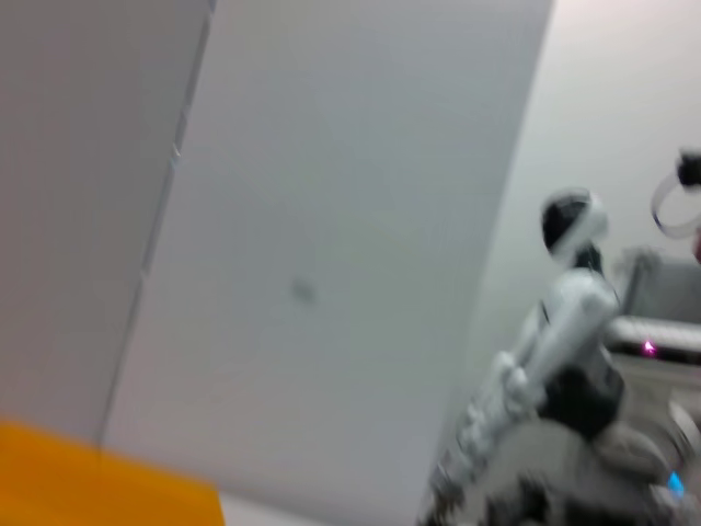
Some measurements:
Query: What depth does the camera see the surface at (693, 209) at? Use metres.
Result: Approx. 2.70 m.
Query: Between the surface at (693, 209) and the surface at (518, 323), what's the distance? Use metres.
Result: Approx. 0.82 m.
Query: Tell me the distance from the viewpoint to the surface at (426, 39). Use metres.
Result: Approx. 0.78 m.
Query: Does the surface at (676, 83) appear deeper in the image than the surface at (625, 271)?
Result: Yes.
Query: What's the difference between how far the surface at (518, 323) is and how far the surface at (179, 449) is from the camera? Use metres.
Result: Approx. 1.96 m.
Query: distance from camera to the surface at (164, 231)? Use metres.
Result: Approx. 0.80 m.
